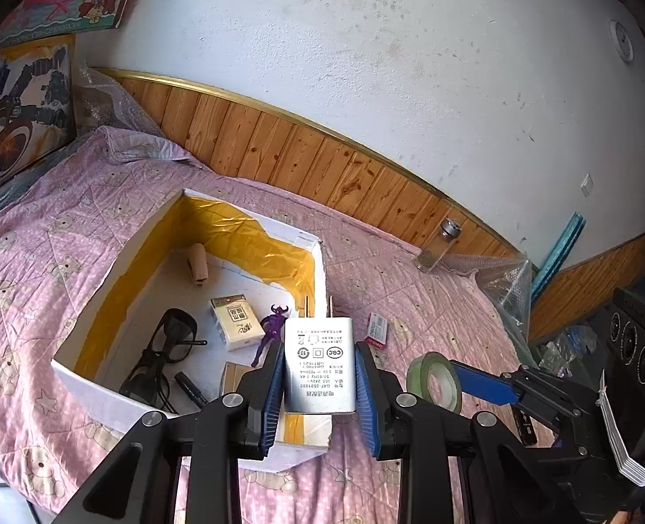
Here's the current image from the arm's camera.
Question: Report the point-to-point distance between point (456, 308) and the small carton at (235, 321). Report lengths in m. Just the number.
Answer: 0.66

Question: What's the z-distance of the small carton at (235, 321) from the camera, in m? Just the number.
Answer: 0.34

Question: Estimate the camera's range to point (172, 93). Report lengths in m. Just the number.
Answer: 0.56

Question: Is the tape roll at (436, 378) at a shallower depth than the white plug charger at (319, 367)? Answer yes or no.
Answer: no

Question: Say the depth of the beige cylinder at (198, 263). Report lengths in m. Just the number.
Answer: 0.38

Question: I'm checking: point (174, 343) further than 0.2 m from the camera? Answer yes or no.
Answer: yes

